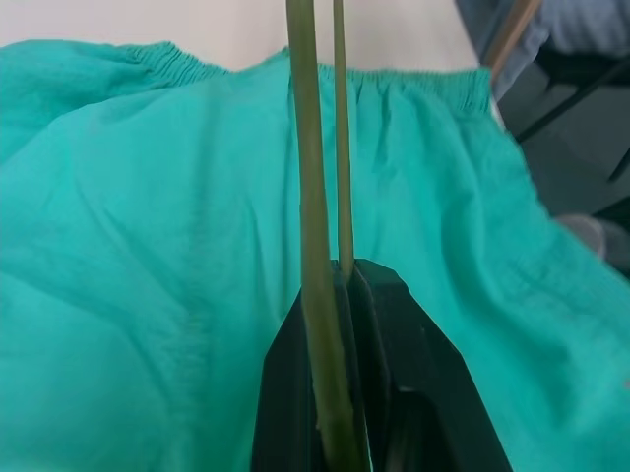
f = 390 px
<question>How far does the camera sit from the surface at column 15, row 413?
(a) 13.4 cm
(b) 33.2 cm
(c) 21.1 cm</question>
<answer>a</answer>
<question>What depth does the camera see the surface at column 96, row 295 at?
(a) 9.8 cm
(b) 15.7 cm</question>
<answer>b</answer>
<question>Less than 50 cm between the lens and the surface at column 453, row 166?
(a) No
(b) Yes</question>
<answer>b</answer>
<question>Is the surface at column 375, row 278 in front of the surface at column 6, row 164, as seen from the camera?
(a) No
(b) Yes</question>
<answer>b</answer>
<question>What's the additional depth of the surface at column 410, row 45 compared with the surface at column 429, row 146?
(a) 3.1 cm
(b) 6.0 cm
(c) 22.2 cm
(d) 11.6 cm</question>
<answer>d</answer>
